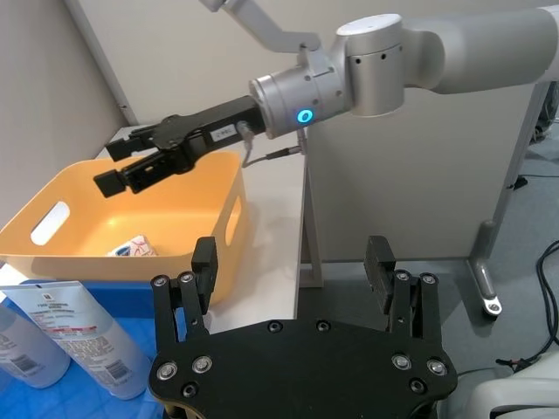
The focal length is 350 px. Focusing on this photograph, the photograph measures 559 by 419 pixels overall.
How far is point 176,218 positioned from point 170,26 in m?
0.483

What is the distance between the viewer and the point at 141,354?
0.375 meters

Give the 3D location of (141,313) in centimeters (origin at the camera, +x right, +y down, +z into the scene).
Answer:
(-17.9, 13.5, 44.5)

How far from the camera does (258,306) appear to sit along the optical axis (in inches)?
17.64

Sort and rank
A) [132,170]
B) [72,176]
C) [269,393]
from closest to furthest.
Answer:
1. [269,393]
2. [132,170]
3. [72,176]

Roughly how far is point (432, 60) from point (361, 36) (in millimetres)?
86

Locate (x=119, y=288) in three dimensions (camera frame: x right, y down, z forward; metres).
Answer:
(-0.191, 0.094, 0.408)

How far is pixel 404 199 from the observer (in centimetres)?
99.8

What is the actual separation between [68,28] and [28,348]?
70.4cm

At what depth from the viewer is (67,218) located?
1.534ft

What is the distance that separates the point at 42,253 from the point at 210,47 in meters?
0.568

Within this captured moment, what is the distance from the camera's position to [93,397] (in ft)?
1.252

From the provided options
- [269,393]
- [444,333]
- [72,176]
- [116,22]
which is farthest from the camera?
[444,333]

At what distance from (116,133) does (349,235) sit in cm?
75.6

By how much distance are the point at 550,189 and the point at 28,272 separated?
1808mm

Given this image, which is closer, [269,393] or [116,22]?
[269,393]

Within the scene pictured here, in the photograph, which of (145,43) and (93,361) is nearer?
(93,361)

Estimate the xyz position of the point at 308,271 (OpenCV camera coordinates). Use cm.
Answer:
(10.5, 21.8, 121.6)

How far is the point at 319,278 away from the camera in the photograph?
3.973 ft

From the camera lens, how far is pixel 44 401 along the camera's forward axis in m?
0.384

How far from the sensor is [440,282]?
45.58 inches

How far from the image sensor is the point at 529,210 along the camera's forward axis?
1374mm

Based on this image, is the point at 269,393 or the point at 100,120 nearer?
the point at 269,393
